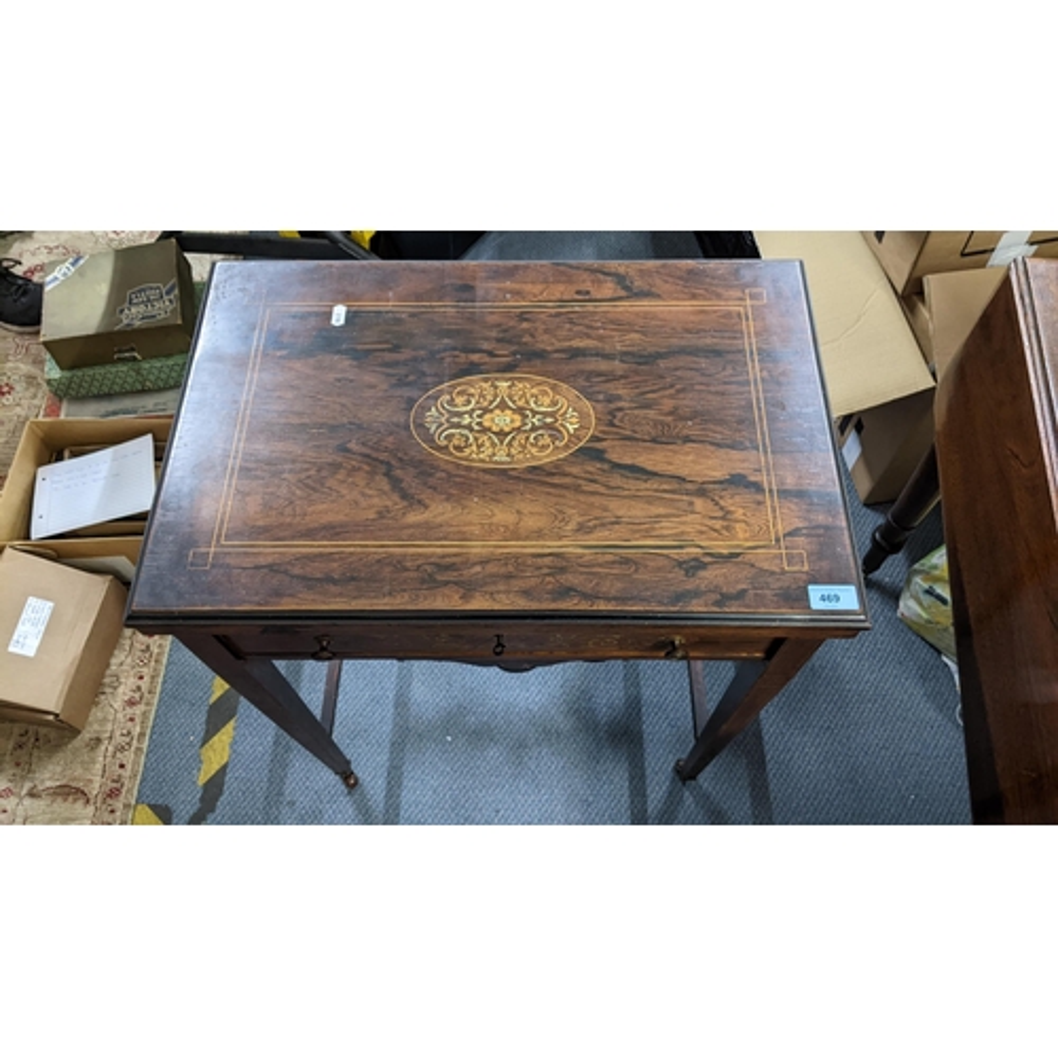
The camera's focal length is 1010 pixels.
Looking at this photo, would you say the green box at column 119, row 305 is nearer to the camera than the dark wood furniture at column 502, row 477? no
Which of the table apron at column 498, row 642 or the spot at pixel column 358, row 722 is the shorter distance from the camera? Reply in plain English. When the table apron at column 498, row 642 and the spot at pixel column 358, row 722 are compared by distance to the camera, the closer is the table apron at column 498, row 642.
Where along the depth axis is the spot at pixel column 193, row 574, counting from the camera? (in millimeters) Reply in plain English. From where the picture was taken, the spot at pixel column 193, row 574 is about 863 mm away.
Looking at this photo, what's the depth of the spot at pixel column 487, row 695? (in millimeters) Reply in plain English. Measured from the camera, the spot at pixel column 487, row 695 is 1254 mm away.
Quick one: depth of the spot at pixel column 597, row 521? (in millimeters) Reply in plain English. The spot at pixel column 597, row 521 sits 874 mm from the camera.
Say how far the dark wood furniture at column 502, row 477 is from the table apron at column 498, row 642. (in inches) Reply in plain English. The estimated distance from the table apron at column 498, row 642 to the dark wood furniture at column 502, row 477 is 5.7 in.
